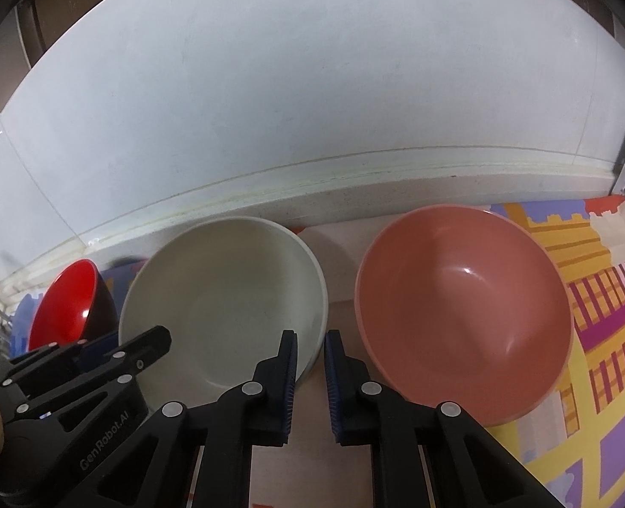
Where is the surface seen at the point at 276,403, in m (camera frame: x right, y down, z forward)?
(-0.011, 0.046, 0.072)

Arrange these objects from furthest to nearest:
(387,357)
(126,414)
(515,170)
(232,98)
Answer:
(515,170), (232,98), (387,357), (126,414)

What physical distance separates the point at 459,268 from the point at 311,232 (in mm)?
113

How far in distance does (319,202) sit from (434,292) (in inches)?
4.19

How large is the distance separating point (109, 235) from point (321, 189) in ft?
0.720

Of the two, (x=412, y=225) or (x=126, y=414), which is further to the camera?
(x=412, y=225)

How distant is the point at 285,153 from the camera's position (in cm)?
18.1

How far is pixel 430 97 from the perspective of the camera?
0.149 m

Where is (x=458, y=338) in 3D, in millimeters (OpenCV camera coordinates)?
(88, 49, 134)

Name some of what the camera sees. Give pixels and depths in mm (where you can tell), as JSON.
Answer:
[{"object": "pink bowl", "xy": [464, 310], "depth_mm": 143}, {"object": "patterned mat", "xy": [596, 357]}]

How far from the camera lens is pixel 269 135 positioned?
0.554 feet

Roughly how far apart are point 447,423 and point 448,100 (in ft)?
0.639

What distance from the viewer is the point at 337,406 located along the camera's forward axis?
71mm

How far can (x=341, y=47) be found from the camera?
12.3 centimetres

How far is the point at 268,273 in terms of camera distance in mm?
169

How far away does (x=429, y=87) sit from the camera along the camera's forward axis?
0.143 meters

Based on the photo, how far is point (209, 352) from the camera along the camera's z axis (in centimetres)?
15.6

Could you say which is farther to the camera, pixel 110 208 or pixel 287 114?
pixel 110 208
